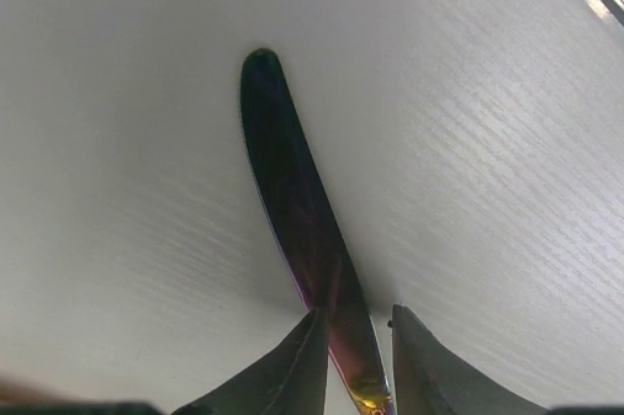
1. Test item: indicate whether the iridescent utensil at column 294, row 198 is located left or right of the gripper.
I'm going with left.
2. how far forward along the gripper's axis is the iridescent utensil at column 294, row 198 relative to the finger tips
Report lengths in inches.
Approx. 0.5 inches.
